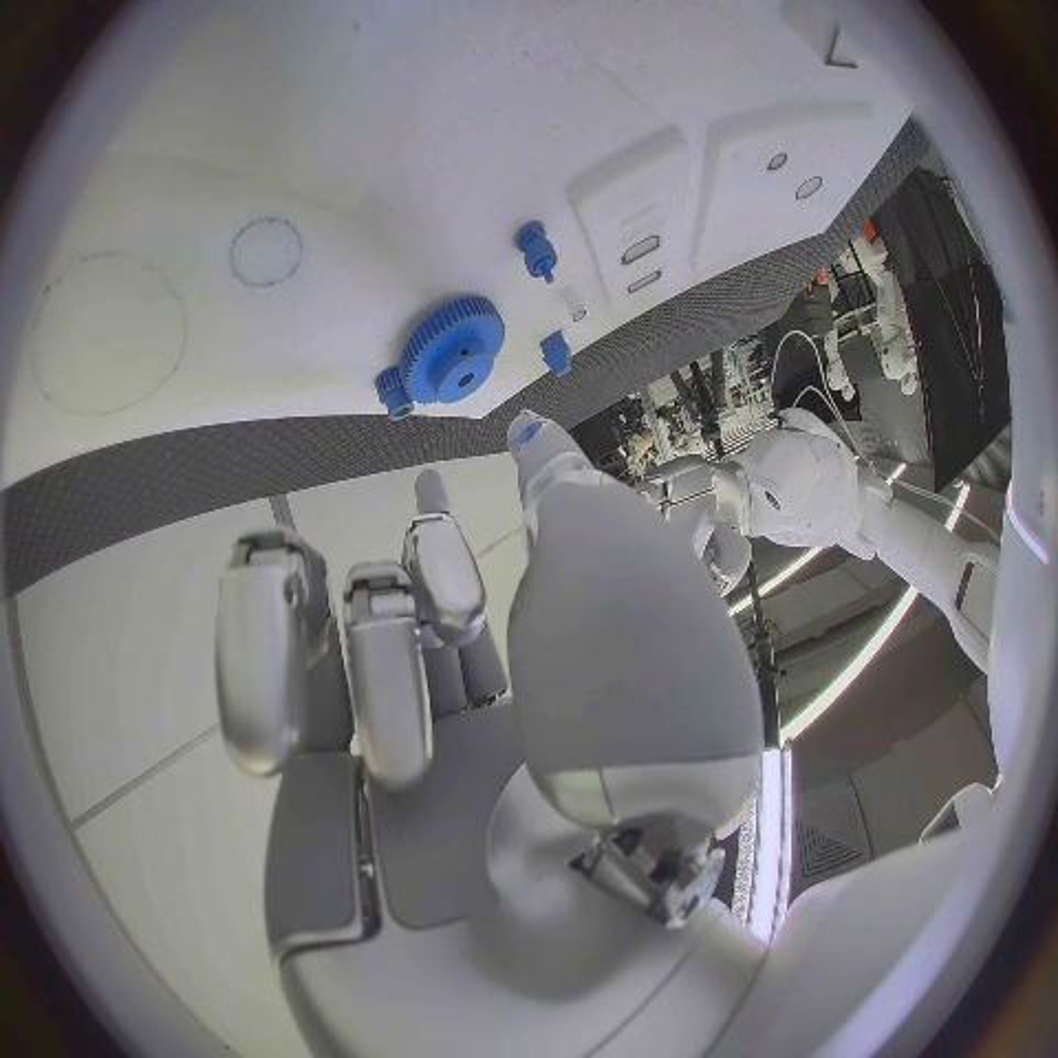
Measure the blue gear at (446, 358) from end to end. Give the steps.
Actual size ≈ 5.8 cm
Edges: (410, 394), (495, 310)
Apparent size = √((495 − 410)² + (394 − 310)²) = 120 px
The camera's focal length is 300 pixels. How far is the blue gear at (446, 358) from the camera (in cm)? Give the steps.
Distance = focal length × actual size ÷ apparent size = 300 × 5.8 ÷ 120 = 14.5 cm
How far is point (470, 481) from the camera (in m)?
1.240
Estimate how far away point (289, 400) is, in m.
0.128
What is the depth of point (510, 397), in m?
0.316
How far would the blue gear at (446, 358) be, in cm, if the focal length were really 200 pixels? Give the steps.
Distance = focal length × actual size ÷ apparent size = 200 × 5.8 ÷ 120 = 9.7 cm
